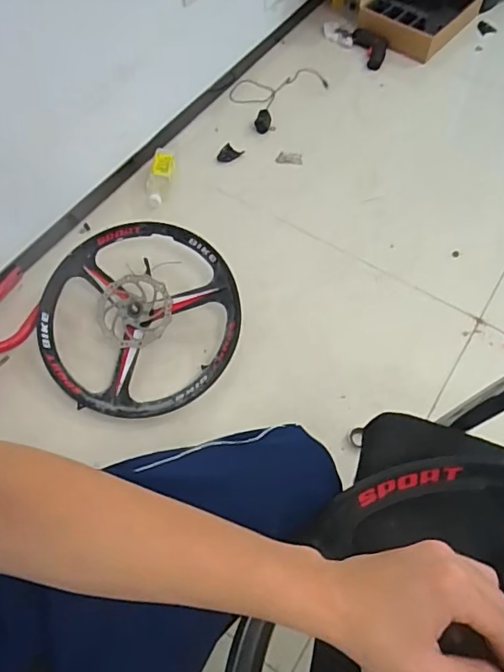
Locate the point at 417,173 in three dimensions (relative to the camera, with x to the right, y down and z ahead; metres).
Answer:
(0.425, -0.419, 1.357)

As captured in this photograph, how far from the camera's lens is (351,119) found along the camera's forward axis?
4.873 ft

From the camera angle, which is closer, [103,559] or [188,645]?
[103,559]

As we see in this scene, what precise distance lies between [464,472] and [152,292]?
2.426 ft

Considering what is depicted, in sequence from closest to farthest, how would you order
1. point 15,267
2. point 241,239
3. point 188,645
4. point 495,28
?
1. point 188,645
2. point 15,267
3. point 241,239
4. point 495,28

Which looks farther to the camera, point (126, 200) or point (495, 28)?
point (495, 28)

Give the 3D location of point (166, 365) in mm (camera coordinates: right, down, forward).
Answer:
(-195, 66, 1207)

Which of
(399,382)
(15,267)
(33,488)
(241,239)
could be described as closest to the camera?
(33,488)

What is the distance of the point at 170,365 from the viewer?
120.6 centimetres

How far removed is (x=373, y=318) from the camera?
116.3 centimetres

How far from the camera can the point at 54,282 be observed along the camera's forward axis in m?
1.110

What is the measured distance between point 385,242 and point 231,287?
1.368ft

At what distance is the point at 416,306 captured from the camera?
1182 mm

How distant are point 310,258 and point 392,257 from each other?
0.624ft

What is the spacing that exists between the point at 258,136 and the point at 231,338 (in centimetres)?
70.4

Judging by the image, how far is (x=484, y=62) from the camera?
1654 mm

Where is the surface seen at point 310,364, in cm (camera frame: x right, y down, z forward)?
(12.3, 5.9, 110.7)

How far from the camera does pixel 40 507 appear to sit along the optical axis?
29.7 centimetres

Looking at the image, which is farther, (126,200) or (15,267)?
(126,200)

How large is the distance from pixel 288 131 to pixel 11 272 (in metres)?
0.820

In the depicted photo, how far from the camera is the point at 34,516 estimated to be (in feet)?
0.971

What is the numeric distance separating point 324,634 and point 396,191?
46.75 inches

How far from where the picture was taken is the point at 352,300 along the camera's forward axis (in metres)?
1.184
